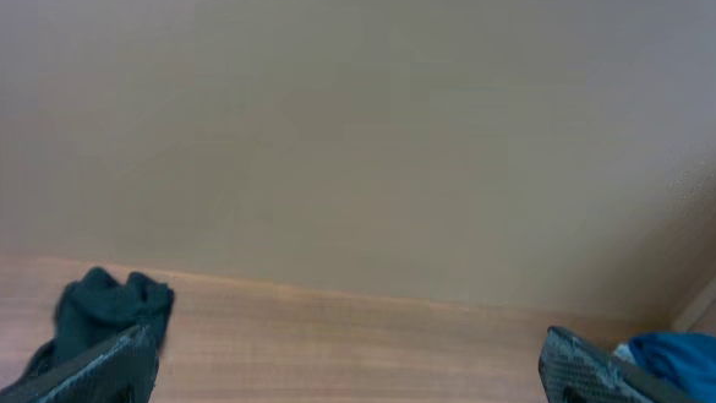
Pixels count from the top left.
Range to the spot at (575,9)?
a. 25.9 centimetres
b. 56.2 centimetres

b.

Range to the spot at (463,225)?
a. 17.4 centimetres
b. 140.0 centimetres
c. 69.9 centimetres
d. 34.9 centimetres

c.

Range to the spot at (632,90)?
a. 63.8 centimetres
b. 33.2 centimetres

a.

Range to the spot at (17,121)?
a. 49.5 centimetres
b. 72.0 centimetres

a.

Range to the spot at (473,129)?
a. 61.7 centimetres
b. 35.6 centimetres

a.

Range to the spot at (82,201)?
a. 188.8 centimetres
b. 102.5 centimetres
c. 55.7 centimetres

c.

